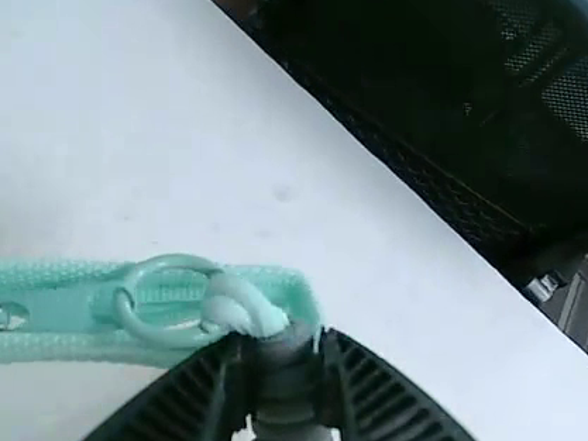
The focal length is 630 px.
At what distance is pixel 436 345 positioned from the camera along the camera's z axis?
1.458ft

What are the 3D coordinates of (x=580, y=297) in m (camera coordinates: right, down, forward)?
(0.800, 0.217, 1.745)

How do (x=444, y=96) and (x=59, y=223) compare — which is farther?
(x=444, y=96)

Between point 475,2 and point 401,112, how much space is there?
0.522 feet

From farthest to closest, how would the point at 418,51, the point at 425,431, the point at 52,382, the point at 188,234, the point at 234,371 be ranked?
the point at 418,51 → the point at 188,234 → the point at 52,382 → the point at 234,371 → the point at 425,431

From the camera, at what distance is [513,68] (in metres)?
0.531

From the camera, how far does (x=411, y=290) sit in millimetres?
462

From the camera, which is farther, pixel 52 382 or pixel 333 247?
pixel 333 247

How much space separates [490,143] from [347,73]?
0.524ft

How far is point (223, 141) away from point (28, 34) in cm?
14.2

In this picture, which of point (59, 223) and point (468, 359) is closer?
point (59, 223)

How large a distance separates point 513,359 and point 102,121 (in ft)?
1.114

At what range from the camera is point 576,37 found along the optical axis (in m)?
0.470

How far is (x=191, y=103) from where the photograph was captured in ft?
1.520

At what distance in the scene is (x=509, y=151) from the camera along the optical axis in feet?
1.994

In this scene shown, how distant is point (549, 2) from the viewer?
459 millimetres

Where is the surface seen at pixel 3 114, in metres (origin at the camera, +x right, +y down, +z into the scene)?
(-0.172, -0.062, 0.389)

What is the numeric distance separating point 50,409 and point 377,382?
9.60 inches

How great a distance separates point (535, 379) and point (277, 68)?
0.320m

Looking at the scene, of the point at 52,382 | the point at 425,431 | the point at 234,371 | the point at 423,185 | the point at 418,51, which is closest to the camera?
the point at 425,431

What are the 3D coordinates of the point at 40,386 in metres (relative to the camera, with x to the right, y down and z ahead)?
(-0.124, 0.081, 0.313)

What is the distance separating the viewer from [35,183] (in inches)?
14.69

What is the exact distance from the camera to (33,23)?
0.437m
